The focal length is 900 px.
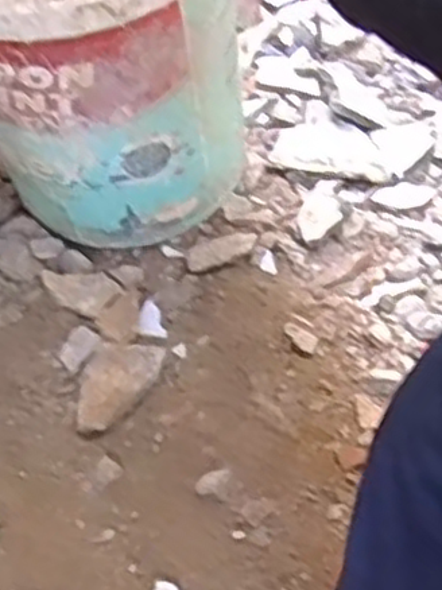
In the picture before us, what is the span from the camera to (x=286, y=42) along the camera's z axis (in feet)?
3.65

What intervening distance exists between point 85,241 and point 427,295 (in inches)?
14.30

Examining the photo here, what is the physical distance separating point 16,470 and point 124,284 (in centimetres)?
21.3

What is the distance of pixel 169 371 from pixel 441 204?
0.37 meters

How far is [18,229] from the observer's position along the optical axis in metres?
0.98

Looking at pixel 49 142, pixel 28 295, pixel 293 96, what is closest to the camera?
pixel 49 142

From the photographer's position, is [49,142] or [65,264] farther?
[65,264]

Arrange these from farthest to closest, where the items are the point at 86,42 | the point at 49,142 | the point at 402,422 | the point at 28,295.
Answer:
the point at 28,295
the point at 49,142
the point at 86,42
the point at 402,422

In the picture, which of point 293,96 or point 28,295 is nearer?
point 28,295

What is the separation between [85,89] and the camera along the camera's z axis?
2.506 ft

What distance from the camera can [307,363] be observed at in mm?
871

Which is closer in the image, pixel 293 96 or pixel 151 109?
pixel 151 109

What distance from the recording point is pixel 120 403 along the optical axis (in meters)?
0.84

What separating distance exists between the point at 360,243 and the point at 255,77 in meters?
0.29

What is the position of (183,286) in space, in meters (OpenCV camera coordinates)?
(-0.037, -0.009, 0.924)

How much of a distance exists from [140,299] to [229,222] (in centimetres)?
13.1

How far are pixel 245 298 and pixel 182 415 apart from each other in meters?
0.14

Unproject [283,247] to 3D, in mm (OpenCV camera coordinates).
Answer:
(67, -51, 951)

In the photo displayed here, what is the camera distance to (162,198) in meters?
0.91

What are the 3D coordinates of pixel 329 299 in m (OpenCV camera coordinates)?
(0.111, 0.004, 0.913)

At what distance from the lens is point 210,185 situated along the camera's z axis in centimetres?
93.6

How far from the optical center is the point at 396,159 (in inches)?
40.13

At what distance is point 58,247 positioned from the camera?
0.95 m
